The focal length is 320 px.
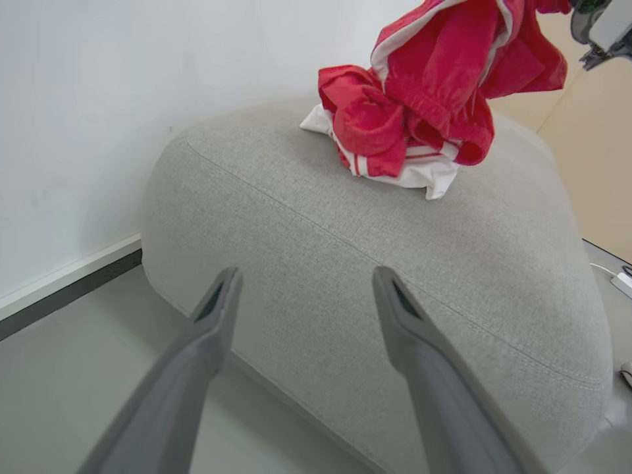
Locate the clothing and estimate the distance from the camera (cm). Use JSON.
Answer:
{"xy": [417, 112], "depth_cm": 29.9}

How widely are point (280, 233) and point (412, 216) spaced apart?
13.6cm

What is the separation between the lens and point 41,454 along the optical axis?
0.34m

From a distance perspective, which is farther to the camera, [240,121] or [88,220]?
[88,220]

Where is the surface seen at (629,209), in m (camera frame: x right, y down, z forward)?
(1.269, -0.111, 1.311)

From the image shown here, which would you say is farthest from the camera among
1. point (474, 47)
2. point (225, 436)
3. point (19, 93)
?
point (225, 436)

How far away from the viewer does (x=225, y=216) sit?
33.5 centimetres

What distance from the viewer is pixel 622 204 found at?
4.330ft

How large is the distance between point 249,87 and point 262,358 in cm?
50.8

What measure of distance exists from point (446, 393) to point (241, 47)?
628mm

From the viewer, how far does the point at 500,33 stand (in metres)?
0.27

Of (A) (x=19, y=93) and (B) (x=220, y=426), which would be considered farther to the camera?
(B) (x=220, y=426)

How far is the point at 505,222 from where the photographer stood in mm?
371

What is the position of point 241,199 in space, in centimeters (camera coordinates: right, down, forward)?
(-7.7, -3.8, 33.1)

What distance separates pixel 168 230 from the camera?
0.37 metres

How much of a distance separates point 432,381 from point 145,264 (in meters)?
0.46

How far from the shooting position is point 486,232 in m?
0.35

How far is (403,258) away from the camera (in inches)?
11.97

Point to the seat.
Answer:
(371, 263)
